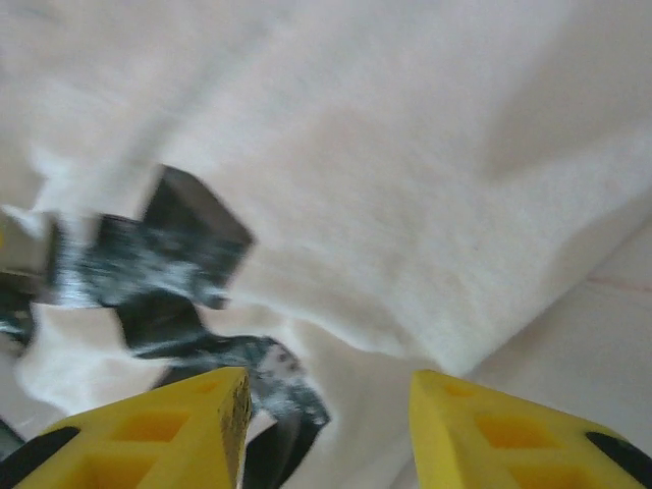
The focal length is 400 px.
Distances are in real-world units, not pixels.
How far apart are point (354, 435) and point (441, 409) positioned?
3.09 inches

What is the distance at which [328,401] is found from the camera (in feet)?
0.461

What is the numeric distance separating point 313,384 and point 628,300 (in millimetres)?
96

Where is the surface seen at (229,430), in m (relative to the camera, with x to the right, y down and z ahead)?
(-0.019, 0.037, 0.079)

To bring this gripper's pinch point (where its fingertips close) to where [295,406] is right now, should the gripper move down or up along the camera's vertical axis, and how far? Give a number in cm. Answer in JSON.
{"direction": "down", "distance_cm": 2.4}

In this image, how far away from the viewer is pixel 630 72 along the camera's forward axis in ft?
0.300

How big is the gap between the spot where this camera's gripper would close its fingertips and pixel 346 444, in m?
0.062

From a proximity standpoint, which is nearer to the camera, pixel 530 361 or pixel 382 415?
pixel 530 361

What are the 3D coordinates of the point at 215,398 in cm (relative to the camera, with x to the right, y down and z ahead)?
(-2.0, 2.9, 7.4)

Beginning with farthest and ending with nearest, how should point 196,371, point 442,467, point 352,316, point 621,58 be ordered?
point 196,371, point 352,316, point 621,58, point 442,467

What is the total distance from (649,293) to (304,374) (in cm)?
10.3

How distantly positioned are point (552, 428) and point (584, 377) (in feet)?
0.171

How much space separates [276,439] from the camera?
0.144 meters

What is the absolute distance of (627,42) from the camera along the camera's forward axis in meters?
0.091

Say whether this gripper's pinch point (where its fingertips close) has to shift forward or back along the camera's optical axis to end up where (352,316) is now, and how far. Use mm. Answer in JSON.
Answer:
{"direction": "forward", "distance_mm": 32}

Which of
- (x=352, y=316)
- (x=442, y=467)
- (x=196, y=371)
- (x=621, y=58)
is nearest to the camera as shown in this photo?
(x=442, y=467)

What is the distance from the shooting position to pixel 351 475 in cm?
14.3

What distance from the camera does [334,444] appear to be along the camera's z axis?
144 millimetres

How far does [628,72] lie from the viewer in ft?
0.301

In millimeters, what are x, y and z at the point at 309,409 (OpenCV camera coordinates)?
(-5, 58, 140)

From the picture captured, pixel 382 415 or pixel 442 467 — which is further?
pixel 382 415

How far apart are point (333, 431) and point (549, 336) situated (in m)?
0.080

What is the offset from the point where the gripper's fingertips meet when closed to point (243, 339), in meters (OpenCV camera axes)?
(-0.030, 0.000, 0.048)

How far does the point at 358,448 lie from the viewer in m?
0.140

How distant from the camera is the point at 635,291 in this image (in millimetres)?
98

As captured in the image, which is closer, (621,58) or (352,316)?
(621,58)
